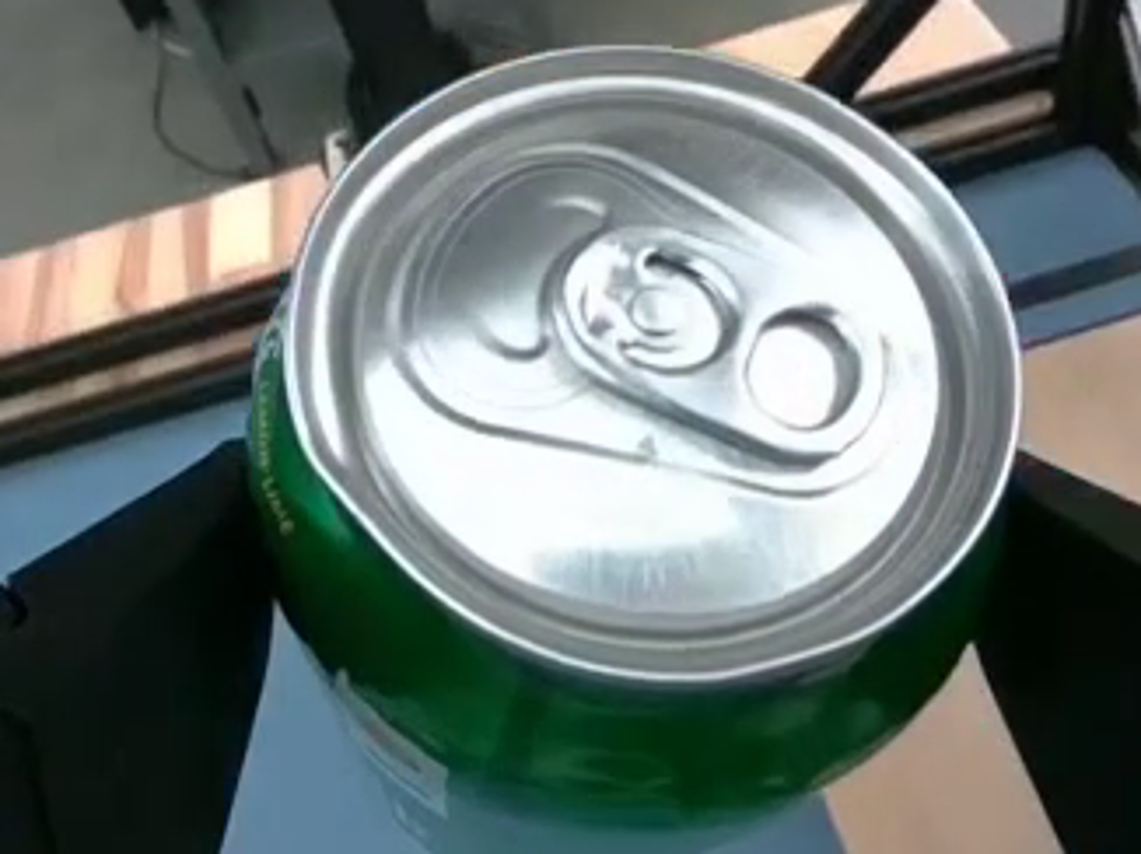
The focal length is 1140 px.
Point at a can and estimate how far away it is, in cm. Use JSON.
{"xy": [635, 481], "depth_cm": 9.6}
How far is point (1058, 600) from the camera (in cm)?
8.7
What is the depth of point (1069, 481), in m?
0.10
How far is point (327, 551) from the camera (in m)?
0.10
